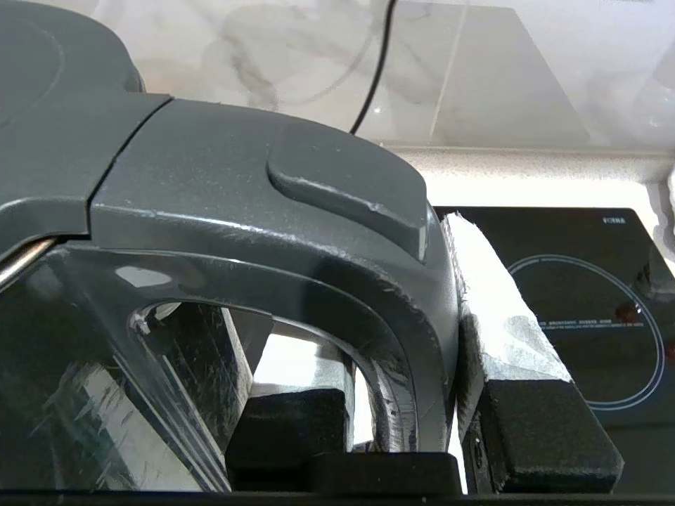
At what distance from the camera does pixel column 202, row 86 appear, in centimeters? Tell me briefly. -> Estimated at 50.0 cm.
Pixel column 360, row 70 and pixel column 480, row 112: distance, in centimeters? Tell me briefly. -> Approximately 16.3 cm.
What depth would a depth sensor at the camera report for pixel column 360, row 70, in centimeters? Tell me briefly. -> About 49.9 cm.
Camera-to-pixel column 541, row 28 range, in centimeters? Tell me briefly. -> Somewhere near 47.7 cm.
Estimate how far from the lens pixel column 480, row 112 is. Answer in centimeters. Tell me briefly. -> Maybe 55.5 cm.
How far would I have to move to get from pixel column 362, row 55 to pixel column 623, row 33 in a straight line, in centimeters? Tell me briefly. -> It comes to 28.9 cm.
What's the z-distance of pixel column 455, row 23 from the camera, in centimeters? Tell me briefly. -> The camera is 46.6 cm from pixel column 455, row 23.
